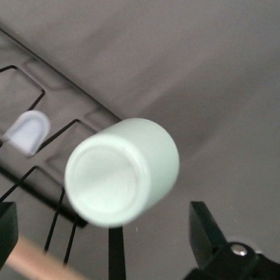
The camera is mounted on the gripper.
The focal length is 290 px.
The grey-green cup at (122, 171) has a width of 54 mm.
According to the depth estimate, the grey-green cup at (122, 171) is 170 mm from the camera.
